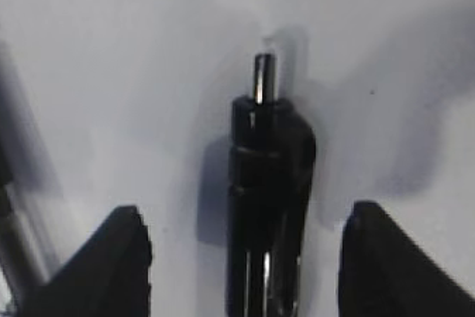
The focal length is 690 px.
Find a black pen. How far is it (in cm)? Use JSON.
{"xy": [274, 141], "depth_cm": 12.4}
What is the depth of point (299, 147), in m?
0.13
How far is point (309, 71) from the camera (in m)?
0.13
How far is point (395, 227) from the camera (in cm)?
10.5
